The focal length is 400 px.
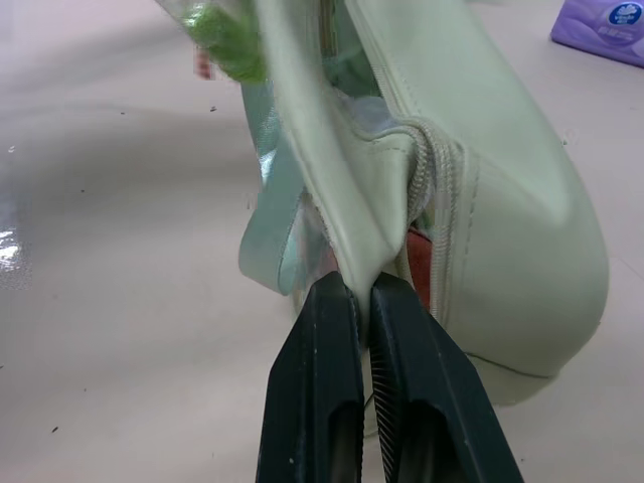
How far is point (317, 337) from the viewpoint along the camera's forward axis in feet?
0.226

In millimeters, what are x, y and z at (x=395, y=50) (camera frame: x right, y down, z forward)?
(24, -59, 121)

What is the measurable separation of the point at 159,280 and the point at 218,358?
6.7cm

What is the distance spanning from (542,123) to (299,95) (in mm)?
84

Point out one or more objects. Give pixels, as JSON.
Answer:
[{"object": "green plush keychain", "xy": [228, 31]}]

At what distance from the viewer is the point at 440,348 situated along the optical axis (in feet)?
0.224

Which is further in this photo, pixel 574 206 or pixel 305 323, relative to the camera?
pixel 574 206

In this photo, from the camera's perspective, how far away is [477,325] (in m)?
0.105

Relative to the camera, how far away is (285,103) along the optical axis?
0.303ft

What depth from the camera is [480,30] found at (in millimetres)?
141

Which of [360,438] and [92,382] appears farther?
[92,382]

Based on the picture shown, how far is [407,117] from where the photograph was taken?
0.340 feet

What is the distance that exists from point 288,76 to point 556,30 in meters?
0.478

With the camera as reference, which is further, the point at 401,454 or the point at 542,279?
the point at 542,279

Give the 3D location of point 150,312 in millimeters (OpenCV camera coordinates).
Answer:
(-99, 42, 235)

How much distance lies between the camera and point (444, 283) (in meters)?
0.101

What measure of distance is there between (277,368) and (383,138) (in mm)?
61

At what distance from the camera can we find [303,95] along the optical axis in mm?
92
